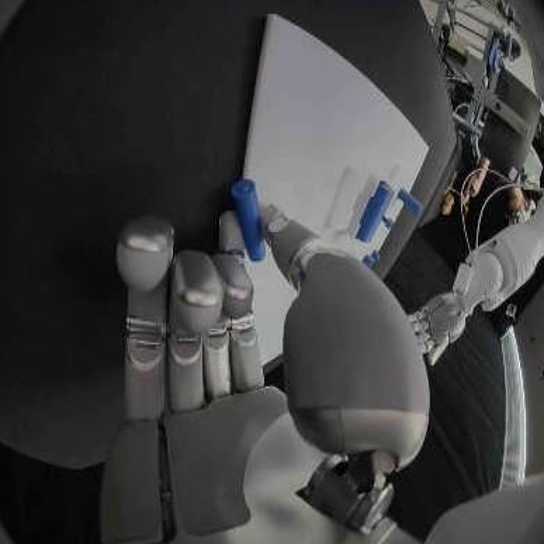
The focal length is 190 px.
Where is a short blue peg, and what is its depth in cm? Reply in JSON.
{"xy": [249, 218], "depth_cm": 12.0}
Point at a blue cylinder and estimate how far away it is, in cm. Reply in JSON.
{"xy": [376, 210], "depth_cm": 18.1}
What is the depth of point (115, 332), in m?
0.121
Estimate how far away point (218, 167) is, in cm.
10.1
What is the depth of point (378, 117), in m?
0.140
